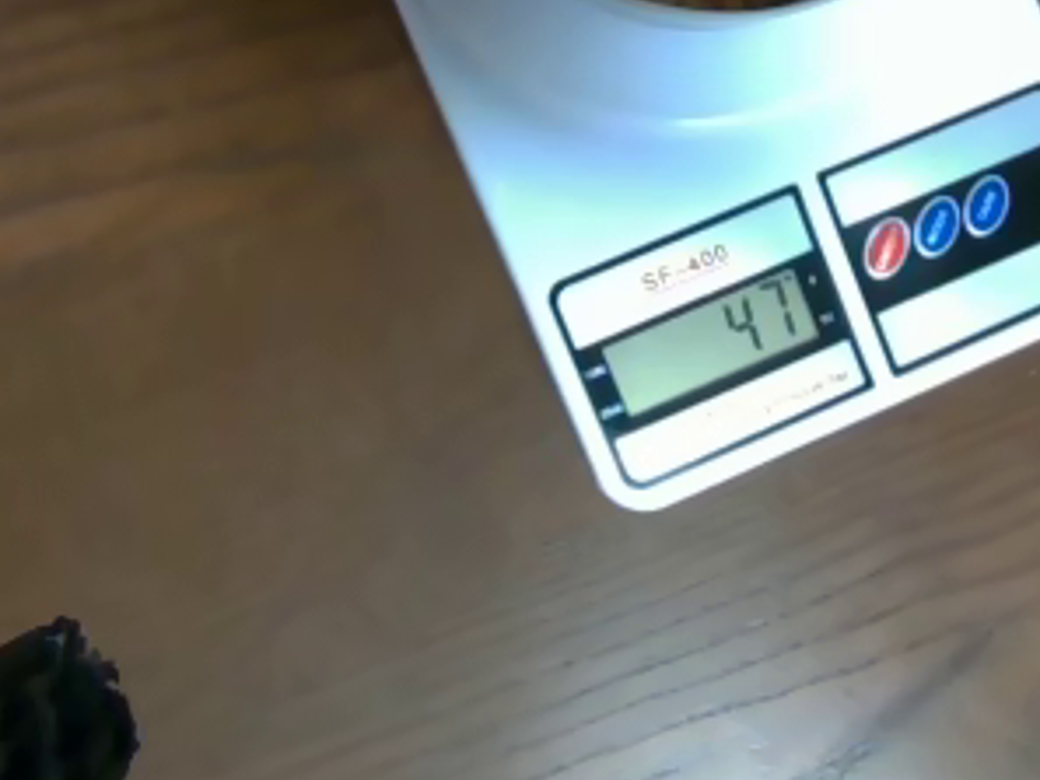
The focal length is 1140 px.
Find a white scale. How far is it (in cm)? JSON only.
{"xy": [968, 327], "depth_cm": 29.4}
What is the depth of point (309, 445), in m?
0.289
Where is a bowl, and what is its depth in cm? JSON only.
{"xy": [688, 57], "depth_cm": 25.6}
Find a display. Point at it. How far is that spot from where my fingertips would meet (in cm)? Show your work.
Where the fingertips would meet: pixel (649, 712), depth ≈ 9.5 cm
Display: pixel (723, 334), depth ≈ 28.5 cm
Ahead = object depth - fingertip depth = 28.5 - 9.5 = 19.0 cm
Right of the fingertips ≈ 1.6 cm
Down from the fingertips ≈ -2.8 cm
Straight-line distance = sqrt(ahead^2 + right^2 + down^2) = sqrt(19.0^2 + 1.6^2 + (-2.8)^2) = 19.3 cm
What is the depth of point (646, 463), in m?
0.282
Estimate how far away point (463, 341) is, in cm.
29.5
